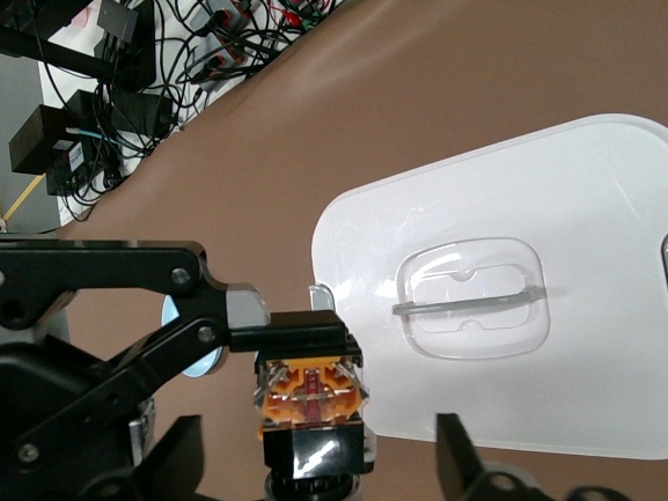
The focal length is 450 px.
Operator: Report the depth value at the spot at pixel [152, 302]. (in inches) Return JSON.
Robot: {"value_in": 36.7}
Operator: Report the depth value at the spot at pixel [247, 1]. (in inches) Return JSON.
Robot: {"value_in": 30.2}
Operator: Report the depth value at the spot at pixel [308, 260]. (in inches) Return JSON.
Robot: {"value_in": 26.5}
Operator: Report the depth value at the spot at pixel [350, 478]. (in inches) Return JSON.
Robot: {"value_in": 7.3}
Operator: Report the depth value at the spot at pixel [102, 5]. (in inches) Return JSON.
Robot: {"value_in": 38.3}
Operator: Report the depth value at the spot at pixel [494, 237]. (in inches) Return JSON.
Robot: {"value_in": 13.7}
